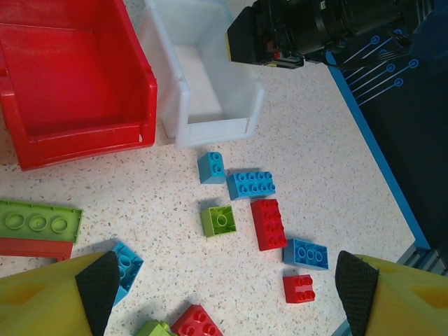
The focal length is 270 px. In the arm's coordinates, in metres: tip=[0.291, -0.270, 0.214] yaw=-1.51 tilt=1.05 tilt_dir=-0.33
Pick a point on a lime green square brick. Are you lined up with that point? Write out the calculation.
Lime green square brick: at (220, 220)
Where the gripper would land if lowered straight down: (107, 287)
Error right in the picture ≈ 0.109 m
Error up in the picture ≈ 0.076 m
Picture right, in the arm's axes = (cos(yaw), sin(yaw)) = (cos(-1.51), sin(-1.51)) = (0.061, -0.998)
Picture up, in the arm's axes = (-sin(yaw), cos(yaw)) = (0.998, 0.061)
Move = error right · picture right + error up · picture up = 0.109 · (0.061, -0.998) + 0.076 · (0.998, 0.061) = (0.082, -0.104) m
Goal = tip + move = (0.291, -0.270) + (0.082, -0.104) = (0.373, -0.374) m
Distance to move = √(0.082² + (-0.104)²) = 0.132 m
Lined up (within 0.02 m)? 0.132 ≥ 0.02, so no
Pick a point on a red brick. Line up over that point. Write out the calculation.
Red brick: at (269, 224)
Where the gripper would land if lowered straight down: (107, 287)
Error right in the picture ≈ 0.178 m
Error up in the picture ≈ 0.079 m
Picture right, in the arm's axes = (cos(yaw), sin(yaw)) = (cos(-1.51), sin(-1.51)) = (0.061, -0.998)
Picture up, in the arm's axes = (-sin(yaw), cos(yaw)) = (0.998, 0.061)
Move = error right · picture right + error up · picture up = 0.178 · (0.061, -0.998) + 0.079 · (0.998, 0.061) = (0.090, -0.173) m
Goal = tip + move = (0.291, -0.270) + (0.090, -0.173) = (0.381, -0.443) m
Distance to move = √(0.090² + (-0.173)²) = 0.195 m
Lined up before the move (within 0.02 m)? 0.195 ≥ 0.02, so no
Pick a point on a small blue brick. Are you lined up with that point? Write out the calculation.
Small blue brick: at (211, 168)
Where the gripper would land if lowered straight down: (107, 287)
Error right in the picture ≈ 0.086 m
Error up in the picture ≈ 0.132 m
Picture right, in the arm's axes = (cos(yaw), sin(yaw)) = (cos(-1.51), sin(-1.51)) = (0.061, -0.998)
Picture up, in the arm's axes = (-sin(yaw), cos(yaw)) = (0.998, 0.061)
Move = error right · picture right + error up · picture up = 0.086 · (0.061, -0.998) + 0.132 · (0.998, 0.061) = (0.137, -0.078) m
Goal = tip + move = (0.291, -0.270) + (0.137, -0.078) = (0.428, -0.348) m
Distance to move = √(0.137² + (-0.078)²) = 0.158 m
Lined up (within 0.02 m)? 0.158 ≥ 0.02, so no
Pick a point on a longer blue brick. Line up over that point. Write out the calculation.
Longer blue brick: at (251, 185)
Where the gripper would land if lowered straight down: (107, 287)
Error right in the picture ≈ 0.151 m
Error up in the picture ≈ 0.127 m
Picture right, in the arm's axes = (cos(yaw), sin(yaw)) = (cos(-1.51), sin(-1.51)) = (0.061, -0.998)
Picture up, in the arm's axes = (-sin(yaw), cos(yaw)) = (0.998, 0.061)
Move = error right · picture right + error up · picture up = 0.151 · (0.061, -0.998) + 0.127 · (0.998, 0.061) = (0.136, -0.143) m
Goal = tip + move = (0.291, -0.270) + (0.136, -0.143) = (0.427, -0.413) m
Distance to move = √(0.136² + (-0.143)²) = 0.197 m
Lined up before the move (within 0.02 m)? 0.197 ≥ 0.02, so no
